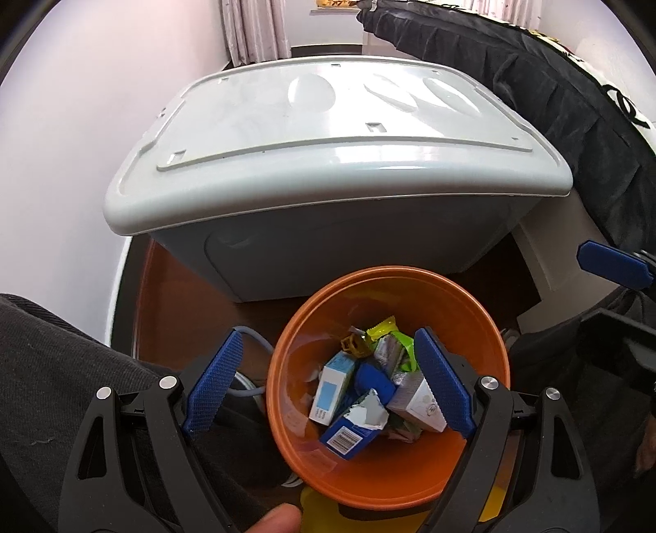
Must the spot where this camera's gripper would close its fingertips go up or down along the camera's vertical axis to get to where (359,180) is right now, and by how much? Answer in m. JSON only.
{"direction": "up", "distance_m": 0.108}

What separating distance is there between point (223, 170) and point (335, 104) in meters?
0.177

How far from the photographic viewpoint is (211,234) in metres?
0.266

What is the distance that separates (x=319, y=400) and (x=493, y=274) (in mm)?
509

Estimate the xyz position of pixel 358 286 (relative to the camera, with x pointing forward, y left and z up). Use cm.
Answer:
(25.9, -2.9, -2.0)

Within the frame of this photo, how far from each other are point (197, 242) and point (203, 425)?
25.2cm

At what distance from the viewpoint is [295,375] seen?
28.0 cm

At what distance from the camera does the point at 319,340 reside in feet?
1.014

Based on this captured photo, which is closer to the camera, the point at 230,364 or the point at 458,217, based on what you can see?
the point at 230,364

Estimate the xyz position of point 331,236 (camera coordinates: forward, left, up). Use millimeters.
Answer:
(314, -2, 37)

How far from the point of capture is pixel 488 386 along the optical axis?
0.219 feet

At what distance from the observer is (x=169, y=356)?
0.466m

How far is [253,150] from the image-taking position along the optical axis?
224 mm

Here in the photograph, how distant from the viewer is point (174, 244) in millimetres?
273

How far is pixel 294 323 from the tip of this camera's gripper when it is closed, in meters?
0.100

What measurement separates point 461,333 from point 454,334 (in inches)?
0.52

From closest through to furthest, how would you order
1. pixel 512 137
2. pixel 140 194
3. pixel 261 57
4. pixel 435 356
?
pixel 435 356
pixel 140 194
pixel 512 137
pixel 261 57

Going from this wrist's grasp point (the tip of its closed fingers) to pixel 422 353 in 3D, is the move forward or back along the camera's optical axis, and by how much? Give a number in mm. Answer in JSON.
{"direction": "back", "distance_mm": 24}

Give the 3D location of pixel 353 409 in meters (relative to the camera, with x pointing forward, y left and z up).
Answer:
(0.263, -0.027, -0.168)

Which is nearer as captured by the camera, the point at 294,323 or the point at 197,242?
the point at 294,323

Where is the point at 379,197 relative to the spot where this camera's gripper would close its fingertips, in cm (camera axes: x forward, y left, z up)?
(8.4, -4.4, 9.6)

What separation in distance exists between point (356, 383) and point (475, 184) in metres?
0.283

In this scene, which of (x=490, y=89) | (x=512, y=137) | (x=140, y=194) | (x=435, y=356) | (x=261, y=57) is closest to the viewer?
(x=435, y=356)

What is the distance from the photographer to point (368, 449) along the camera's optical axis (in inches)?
11.11

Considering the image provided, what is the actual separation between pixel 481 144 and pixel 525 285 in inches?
18.18

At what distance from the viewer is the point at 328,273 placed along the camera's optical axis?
41.5 cm

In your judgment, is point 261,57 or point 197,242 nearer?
point 197,242
